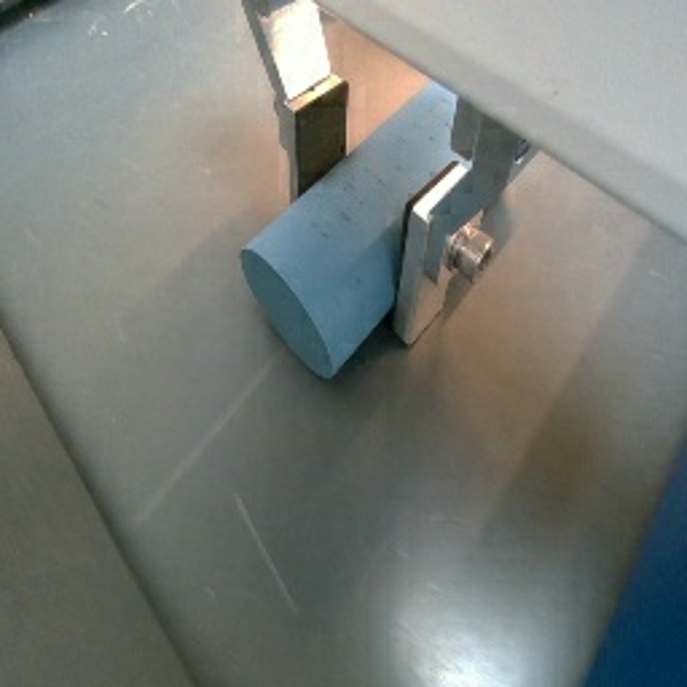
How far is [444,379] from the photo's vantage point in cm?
13.3

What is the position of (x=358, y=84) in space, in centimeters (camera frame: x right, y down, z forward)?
(1.1, -9.7, 20.7)

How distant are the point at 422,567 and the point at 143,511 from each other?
0.08 m

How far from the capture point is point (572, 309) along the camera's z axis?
0.469 feet

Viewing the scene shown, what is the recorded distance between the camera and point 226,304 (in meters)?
0.15

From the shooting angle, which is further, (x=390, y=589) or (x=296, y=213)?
(x=296, y=213)

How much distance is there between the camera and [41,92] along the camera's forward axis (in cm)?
21.4

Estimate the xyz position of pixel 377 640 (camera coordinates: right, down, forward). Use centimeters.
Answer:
(1.0, 5.4, 10.2)

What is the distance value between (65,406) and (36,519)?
4.1cm

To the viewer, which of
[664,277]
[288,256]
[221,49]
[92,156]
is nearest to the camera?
[288,256]

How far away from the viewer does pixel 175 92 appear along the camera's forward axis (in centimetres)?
20.9

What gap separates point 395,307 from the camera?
139 mm

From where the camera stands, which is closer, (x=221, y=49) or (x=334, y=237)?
(x=334, y=237)

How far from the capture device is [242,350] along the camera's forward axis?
0.14m

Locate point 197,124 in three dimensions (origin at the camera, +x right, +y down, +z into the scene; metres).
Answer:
(-0.065, -0.078, 0.197)

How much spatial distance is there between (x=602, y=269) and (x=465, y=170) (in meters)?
0.07

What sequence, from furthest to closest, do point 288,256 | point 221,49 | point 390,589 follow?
point 221,49
point 288,256
point 390,589

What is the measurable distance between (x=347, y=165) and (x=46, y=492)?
116mm

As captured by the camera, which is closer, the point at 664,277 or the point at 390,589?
the point at 390,589

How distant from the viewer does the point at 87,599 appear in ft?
0.30

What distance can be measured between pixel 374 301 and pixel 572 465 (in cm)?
6.8

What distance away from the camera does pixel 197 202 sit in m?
0.17

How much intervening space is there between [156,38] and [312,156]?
0.483 feet
